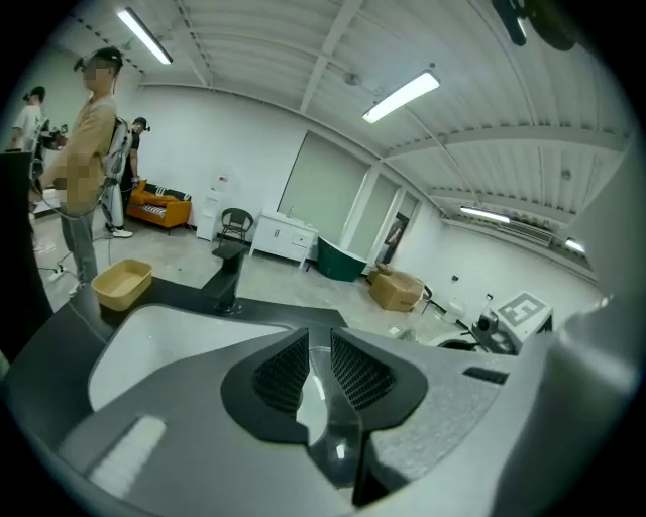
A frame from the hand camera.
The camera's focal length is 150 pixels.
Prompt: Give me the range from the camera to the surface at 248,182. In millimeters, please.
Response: 2563 mm from the camera.

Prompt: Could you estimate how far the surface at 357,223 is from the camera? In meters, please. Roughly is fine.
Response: 3.48 m.

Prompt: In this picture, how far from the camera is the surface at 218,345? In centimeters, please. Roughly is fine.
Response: About 28 cm.

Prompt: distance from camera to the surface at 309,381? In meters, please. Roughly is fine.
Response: Looks like 0.28 m.

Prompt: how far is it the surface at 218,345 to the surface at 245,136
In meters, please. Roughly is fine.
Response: approx 3.31 m

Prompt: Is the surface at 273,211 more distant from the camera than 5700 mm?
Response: no

